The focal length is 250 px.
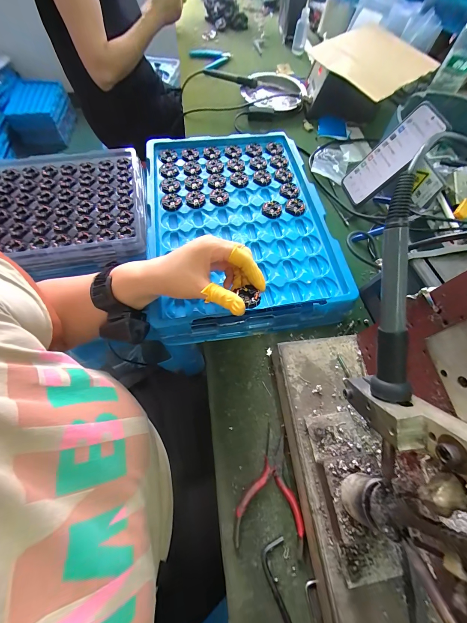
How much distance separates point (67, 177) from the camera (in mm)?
542

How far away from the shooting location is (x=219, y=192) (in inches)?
16.74

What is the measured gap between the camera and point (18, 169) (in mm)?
553

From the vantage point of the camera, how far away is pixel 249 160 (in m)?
0.46

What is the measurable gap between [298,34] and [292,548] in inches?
46.37

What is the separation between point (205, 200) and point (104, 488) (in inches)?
15.59

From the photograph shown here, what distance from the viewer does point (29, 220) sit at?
49.2 centimetres

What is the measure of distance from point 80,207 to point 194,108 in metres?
0.37

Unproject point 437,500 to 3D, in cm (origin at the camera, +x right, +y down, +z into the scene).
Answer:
(10.7, 9.9, 13.3)

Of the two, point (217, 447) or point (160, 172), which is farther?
point (160, 172)

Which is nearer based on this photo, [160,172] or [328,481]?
[328,481]

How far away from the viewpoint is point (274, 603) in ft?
0.80

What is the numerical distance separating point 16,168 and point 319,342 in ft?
2.37

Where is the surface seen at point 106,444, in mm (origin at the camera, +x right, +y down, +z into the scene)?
(-116, 121, 231)

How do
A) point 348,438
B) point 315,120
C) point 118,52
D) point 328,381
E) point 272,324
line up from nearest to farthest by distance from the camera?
point 348,438 → point 328,381 → point 272,324 → point 315,120 → point 118,52

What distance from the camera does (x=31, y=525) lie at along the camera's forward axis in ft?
0.54

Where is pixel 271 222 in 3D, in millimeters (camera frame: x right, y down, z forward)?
(61, -142, 406)

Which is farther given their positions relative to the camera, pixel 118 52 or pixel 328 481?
pixel 118 52

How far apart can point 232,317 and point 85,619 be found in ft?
0.90

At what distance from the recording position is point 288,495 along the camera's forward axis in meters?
0.28

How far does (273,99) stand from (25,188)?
606 millimetres

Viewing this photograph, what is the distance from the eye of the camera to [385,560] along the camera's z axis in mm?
215

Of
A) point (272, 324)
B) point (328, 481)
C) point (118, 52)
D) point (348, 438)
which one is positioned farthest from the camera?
point (118, 52)
